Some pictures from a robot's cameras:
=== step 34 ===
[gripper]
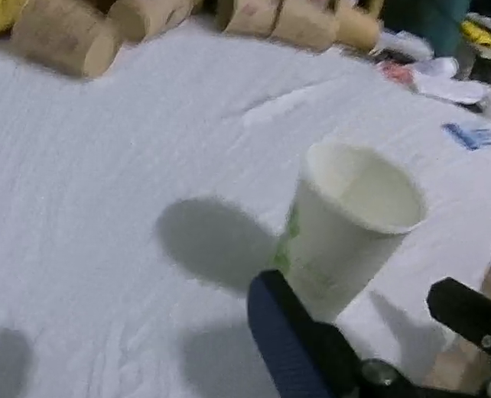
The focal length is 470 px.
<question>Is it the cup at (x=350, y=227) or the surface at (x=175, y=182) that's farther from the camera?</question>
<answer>the surface at (x=175, y=182)</answer>
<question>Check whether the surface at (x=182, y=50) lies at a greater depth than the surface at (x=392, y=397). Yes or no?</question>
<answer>yes</answer>
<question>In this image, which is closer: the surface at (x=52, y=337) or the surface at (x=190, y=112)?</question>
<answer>the surface at (x=52, y=337)</answer>
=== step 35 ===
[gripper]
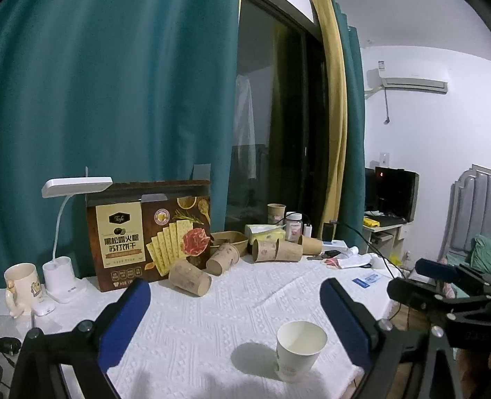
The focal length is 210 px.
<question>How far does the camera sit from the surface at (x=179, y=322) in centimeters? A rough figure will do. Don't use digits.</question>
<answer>thirty-five centimetres</answer>
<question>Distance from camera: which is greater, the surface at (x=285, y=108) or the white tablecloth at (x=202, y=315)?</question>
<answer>the surface at (x=285, y=108)</answer>
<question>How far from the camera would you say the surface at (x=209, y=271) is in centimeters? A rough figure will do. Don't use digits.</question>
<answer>fifty-seven centimetres</answer>
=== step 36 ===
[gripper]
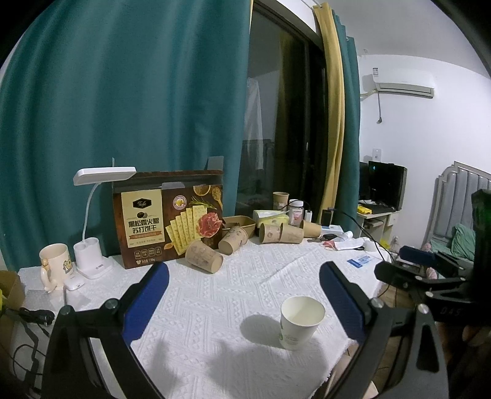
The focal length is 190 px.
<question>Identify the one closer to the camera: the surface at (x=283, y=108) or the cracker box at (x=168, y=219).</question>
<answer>the cracker box at (x=168, y=219)</answer>
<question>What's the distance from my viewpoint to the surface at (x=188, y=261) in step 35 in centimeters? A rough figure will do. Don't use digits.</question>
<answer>fifty-six centimetres</answer>
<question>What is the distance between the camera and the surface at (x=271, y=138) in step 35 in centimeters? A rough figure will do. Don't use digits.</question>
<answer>one hundred fifty centimetres</answer>
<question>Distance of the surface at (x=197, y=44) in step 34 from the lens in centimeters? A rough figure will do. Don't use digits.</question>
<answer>fifty-five centimetres</answer>
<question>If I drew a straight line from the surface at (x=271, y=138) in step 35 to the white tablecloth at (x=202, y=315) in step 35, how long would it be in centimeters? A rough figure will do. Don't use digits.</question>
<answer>one hundred thirty-three centimetres</answer>
